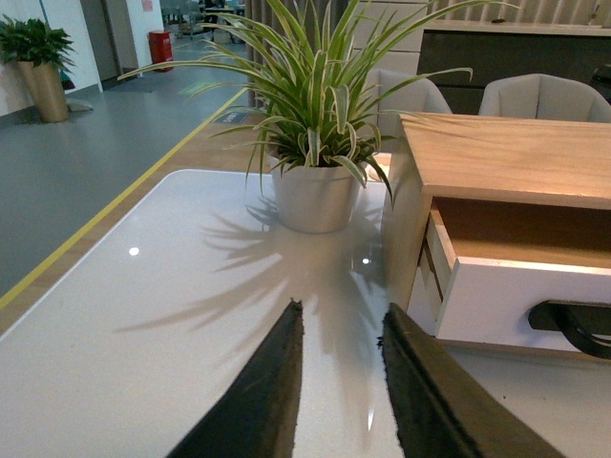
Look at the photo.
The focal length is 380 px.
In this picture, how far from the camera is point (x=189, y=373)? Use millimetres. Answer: about 415 millimetres
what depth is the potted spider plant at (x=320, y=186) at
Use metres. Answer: about 0.584 metres
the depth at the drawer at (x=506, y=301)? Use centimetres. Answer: about 27.4 centimetres
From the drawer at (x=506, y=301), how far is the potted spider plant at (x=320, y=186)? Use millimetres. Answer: about 355 millimetres
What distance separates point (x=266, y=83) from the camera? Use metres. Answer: about 0.539 metres
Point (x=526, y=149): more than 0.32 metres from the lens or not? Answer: yes
